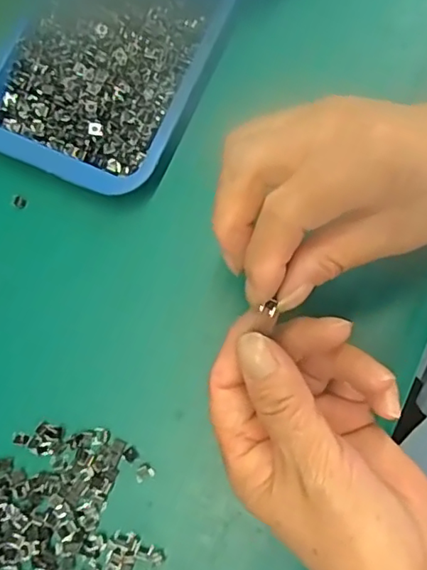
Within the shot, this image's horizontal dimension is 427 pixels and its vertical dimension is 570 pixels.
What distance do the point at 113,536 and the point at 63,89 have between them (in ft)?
0.814

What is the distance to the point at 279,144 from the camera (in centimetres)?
20.3

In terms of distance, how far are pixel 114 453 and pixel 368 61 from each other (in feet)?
0.883

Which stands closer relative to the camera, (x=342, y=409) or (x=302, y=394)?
(x=302, y=394)

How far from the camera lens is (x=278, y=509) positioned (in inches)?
8.51

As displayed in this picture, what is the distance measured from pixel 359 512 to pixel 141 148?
22.4cm

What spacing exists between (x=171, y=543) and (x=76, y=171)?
0.674ft

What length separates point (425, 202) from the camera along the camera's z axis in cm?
20.9

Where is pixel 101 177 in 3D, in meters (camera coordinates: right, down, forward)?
(-0.062, -0.060, 0.314)

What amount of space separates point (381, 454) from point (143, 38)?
0.265 meters

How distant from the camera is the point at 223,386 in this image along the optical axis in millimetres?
236

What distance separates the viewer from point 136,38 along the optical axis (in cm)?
33.0

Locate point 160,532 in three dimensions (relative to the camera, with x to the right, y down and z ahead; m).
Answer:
(-0.027, 0.128, 0.299)

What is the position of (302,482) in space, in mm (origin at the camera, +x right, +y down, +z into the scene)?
(33, 73, 208)

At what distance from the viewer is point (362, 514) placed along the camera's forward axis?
0.660 feet

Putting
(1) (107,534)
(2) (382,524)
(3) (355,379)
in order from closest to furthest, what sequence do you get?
(2) (382,524)
(3) (355,379)
(1) (107,534)

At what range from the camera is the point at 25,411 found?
317 mm

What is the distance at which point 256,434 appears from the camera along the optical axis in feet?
0.756

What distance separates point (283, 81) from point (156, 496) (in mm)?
244

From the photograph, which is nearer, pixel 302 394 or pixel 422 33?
pixel 302 394

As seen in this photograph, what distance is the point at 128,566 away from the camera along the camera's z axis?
0.972 feet

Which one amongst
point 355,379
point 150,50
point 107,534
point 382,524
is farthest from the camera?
point 150,50

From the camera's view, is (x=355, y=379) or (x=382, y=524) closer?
(x=382, y=524)
